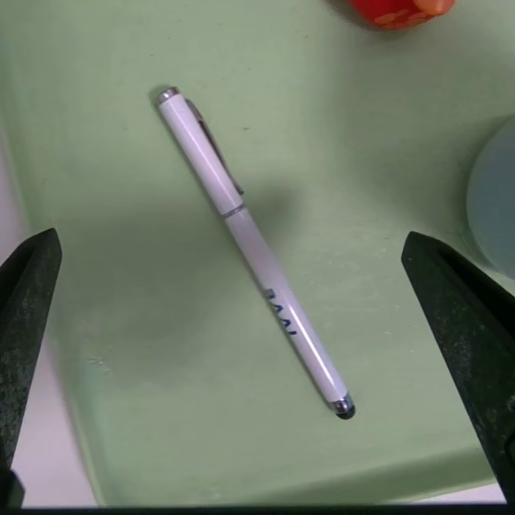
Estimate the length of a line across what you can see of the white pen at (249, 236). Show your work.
Actual size ~ 13.9 cm
Edges: (166, 89), (351, 415)
Apparent size = sqrt((351 - 166)**2 + (415 - 89)**2) = 375 px
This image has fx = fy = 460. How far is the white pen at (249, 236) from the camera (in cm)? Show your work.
Depth = focal length * actual size / apparent size = 460 * 13.9 / 375 = 17.1 cm
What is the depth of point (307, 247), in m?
0.173
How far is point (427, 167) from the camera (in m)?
0.171
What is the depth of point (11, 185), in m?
0.169
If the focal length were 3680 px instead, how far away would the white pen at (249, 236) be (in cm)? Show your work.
Depth = focal length * actual size / apparent size = 3680 * 13.9 / 375 = 136.4 cm
